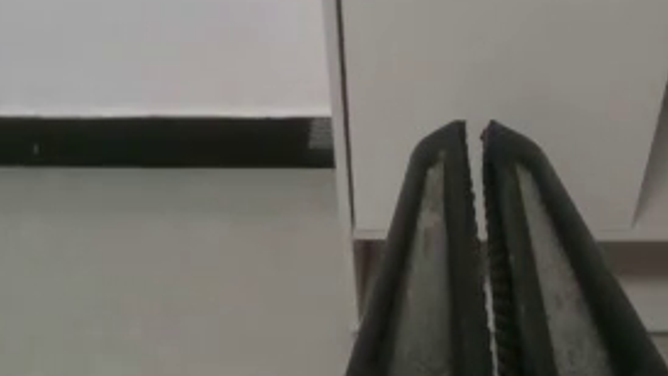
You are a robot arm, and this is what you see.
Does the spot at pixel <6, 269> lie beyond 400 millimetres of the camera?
yes
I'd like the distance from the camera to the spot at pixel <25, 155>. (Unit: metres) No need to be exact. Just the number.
0.91
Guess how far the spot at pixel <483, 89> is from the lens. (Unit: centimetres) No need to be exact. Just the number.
53
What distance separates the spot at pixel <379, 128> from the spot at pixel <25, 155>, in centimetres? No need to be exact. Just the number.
51
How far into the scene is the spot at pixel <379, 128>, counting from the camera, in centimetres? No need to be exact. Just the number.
56
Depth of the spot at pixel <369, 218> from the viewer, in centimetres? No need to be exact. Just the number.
61
